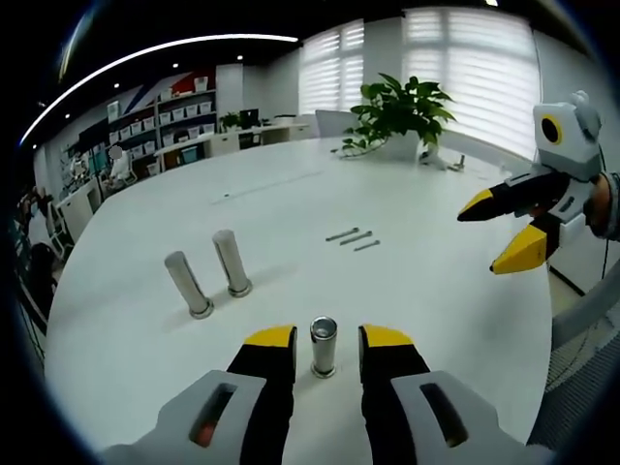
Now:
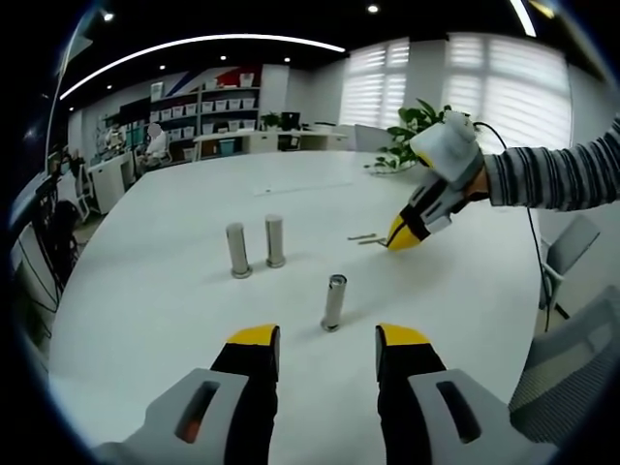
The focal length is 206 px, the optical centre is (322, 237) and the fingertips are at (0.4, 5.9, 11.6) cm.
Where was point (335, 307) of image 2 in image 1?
[326, 356]
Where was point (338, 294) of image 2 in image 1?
[328, 346]
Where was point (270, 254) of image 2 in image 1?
[231, 281]
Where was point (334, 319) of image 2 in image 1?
[327, 365]
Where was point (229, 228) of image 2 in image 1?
[168, 261]
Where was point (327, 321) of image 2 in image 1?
[319, 367]
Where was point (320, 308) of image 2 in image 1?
[309, 353]
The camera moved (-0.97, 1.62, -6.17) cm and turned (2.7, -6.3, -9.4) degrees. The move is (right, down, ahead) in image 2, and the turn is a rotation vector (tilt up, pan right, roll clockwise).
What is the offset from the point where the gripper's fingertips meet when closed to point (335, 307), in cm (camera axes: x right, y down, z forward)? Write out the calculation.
Same point in image 1: (326, 356)
Lens distortion: too large to triangulate
Depth ≈ 17.0 cm
Right of the camera ≈ 1.2 cm
Down from the camera ≈ 6.1 cm
From the fingertips = (right, down, depth) − fingertips = (1.2, 6.1, 17.0) − (0.4, 5.9, 11.6) = (0.8, 0.2, 5.4) cm
Between the fingers? no
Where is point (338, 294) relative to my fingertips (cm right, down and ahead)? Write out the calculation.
Same point in image 1: (328, 346)
Lens distortion: small
With the camera's turn undone = (328, 346) rotated by (-2.7, 6.3, 9.4) degrees = (332, 361)
Disparity in y = 361 − 294 = 67 px
Pixels from centre = 361 − 237 = 124 px
Depth = (focal length × move down − pixels from centre × move ahead) / disparity = (206 × 1.62 − 124 × (-6.17)) / 67 = (333.72 − (-765.08)) / 67 = 1098.8 / 67 = 16.4 cm
Right of the camera ≈ 1.3 cm
Down from the camera ≈ 4.8 cm
From the fingertips = (right, down, depth) − fingertips = (1.3, 4.8, 16.4) − (0.4, 5.9, 11.6) = (0.9, -1.1, 4.8) cm
Between the fingers? no
